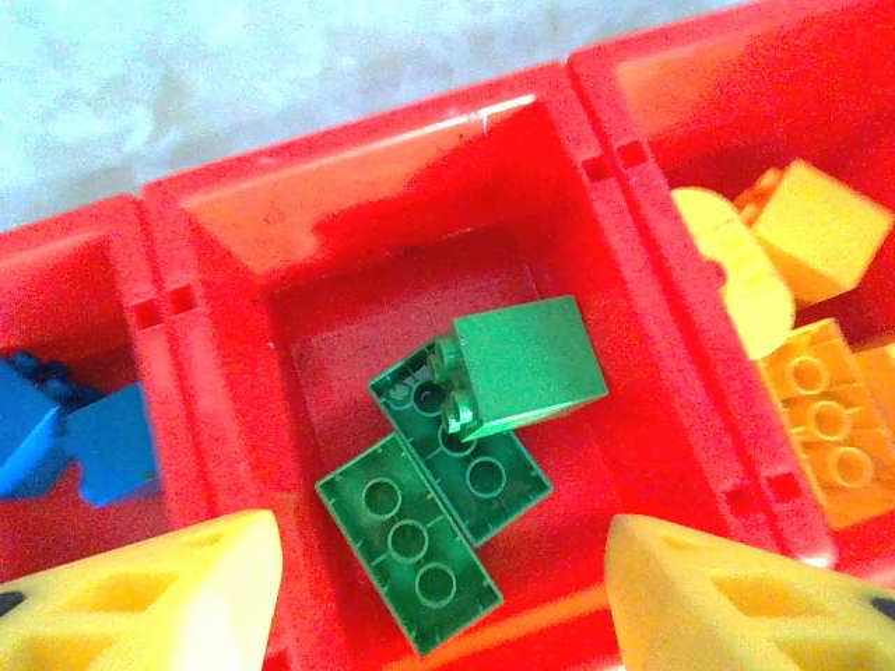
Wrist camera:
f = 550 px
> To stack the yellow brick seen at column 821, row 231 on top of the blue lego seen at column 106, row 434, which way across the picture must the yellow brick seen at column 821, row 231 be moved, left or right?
left
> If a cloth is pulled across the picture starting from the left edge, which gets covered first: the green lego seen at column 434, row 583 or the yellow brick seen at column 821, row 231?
the green lego
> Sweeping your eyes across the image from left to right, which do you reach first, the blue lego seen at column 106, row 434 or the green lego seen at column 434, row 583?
the blue lego
